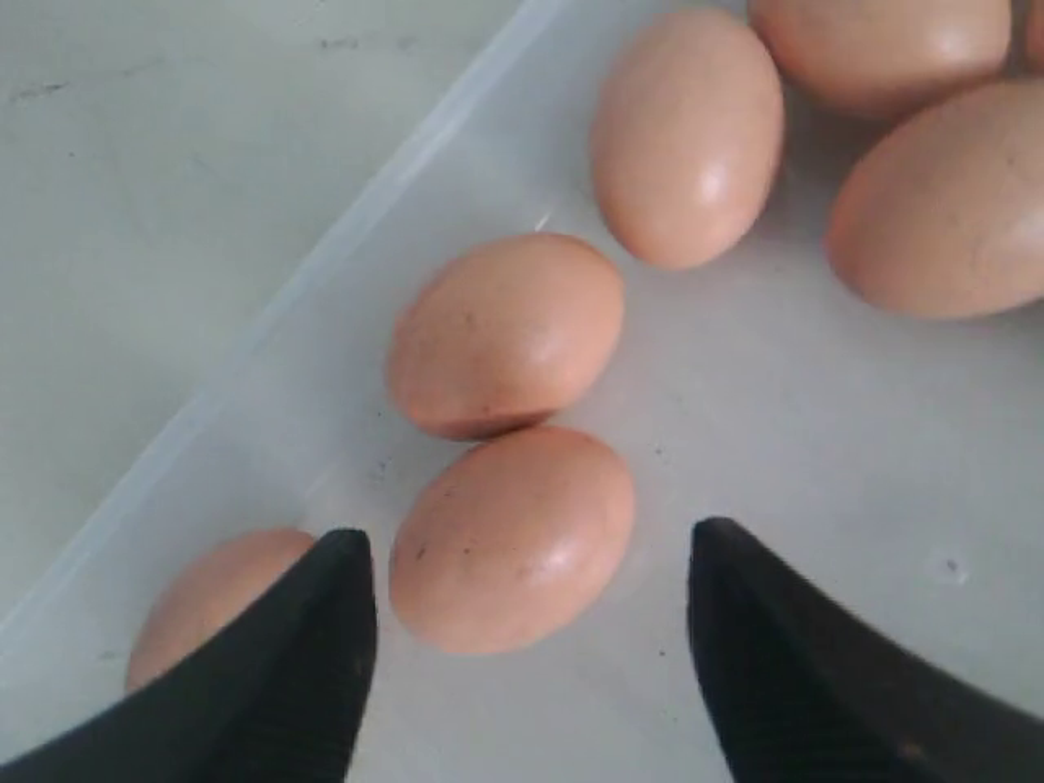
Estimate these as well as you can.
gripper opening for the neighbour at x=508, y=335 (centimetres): 5
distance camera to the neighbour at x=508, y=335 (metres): 0.16
